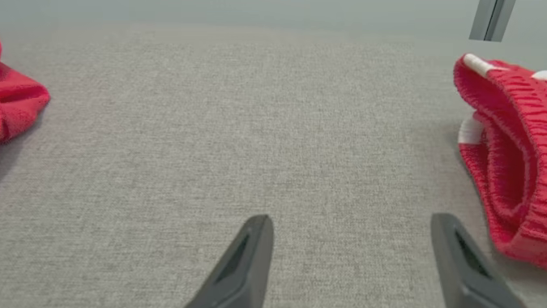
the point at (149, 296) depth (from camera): 0.163 meters
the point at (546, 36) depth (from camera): 0.657 meters
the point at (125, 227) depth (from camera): 0.192 meters
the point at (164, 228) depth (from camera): 0.189 meters
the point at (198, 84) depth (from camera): 0.296 meters
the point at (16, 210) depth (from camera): 0.206 meters
